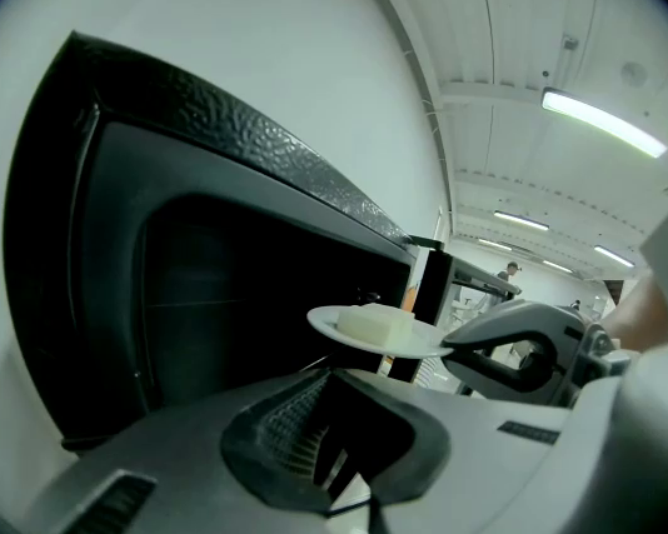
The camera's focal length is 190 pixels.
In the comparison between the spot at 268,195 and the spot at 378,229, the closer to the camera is the spot at 268,195.
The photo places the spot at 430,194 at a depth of 238 cm.
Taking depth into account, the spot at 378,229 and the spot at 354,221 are 4 cm apart.
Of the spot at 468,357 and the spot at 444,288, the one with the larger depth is the spot at 444,288.
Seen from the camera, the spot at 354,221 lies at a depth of 12 cm.
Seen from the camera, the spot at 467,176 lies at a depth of 268 cm.
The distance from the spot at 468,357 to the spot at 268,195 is 17 cm.
